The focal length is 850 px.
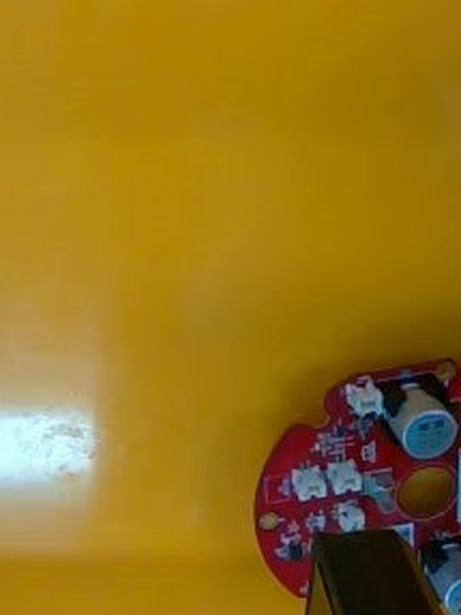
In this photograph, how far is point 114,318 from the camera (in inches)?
9.94

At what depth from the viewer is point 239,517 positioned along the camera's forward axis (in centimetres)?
28.9

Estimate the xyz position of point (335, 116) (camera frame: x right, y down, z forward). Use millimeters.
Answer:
(28, -51, 227)

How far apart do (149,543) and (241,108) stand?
5.93 inches

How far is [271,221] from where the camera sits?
24.1cm

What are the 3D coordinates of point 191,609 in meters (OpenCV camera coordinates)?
(-0.014, 0.102, 0.307)

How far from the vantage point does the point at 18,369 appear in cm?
25.9

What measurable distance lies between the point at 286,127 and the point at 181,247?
0.046 metres

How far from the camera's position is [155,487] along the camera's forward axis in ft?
0.926

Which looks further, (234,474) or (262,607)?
(262,607)

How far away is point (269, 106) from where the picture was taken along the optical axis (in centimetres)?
22.4

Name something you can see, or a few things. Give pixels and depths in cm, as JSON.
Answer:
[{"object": "circuit board", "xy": [406, 481], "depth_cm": 27.2}]

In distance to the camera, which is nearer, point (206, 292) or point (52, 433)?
point (206, 292)

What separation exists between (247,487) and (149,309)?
71mm

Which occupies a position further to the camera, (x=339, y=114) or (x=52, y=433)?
(x=52, y=433)

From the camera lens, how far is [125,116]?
0.223 metres

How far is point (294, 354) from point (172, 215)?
5.8 cm

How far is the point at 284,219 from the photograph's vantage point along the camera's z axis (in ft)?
0.790
